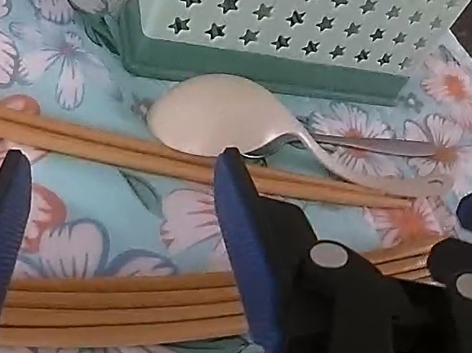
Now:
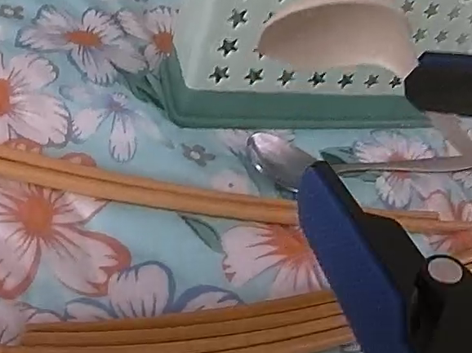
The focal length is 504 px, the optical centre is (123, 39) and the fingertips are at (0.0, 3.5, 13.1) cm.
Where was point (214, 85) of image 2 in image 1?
[173, 35]
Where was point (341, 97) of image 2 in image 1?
[304, 64]
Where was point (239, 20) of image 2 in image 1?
out of view
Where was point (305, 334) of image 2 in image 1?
[237, 313]
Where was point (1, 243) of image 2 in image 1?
out of view
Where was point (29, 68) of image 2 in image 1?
out of view
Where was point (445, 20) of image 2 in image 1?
[422, 2]
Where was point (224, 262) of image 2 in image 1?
[163, 227]
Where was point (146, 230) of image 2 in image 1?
[85, 185]
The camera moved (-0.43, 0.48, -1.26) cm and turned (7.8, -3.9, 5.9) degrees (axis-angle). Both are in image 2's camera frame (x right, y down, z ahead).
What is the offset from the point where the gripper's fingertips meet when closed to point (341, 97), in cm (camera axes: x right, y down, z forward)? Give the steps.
Same point in image 1: (304, 64)
Lens distortion: too large to triangulate
Depth: about 25.6 cm
Right of the camera: about 11.9 cm
Down from the camera: about 3.2 cm
From the fingertips = (right, down, depth) - fingertips = (11.9, 3.2, 25.6) - (0.0, 3.5, 13.1) = (11.9, -0.3, 12.5) cm
Would the fingertips close on that exact spot? no
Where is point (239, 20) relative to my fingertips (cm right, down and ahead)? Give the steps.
Same point in image 1: out of view, so can't triangulate
Depth: about 22.5 cm
Right of the camera = (x - centre x) * depth / focal length = (239 - 123) * 22.5 / 504 = 5.2 cm
Down from the camera = (y - centre y) * depth / focal length = (20 - 39) * 22.5 / 504 = -0.8 cm
From the fingertips = (right, down, depth) - fingertips = (5.2, -0.8, 22.5) - (0.0, 3.5, 13.1) = (5.2, -4.3, 9.4) cm
Would the fingertips close on that exact spot? no
